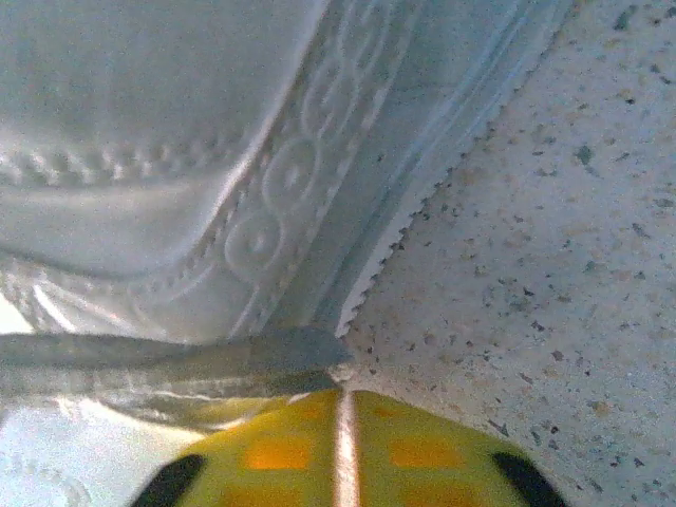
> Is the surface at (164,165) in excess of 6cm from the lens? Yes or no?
Yes.
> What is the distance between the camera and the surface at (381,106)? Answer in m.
It's 0.106m away.
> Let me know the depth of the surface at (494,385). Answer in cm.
Roughly 10.2cm.
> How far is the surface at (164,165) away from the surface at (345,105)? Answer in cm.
I'd say 4.9cm.
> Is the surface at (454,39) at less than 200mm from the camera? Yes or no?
Yes.
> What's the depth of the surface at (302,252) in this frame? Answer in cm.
Somewhere near 11.2cm.
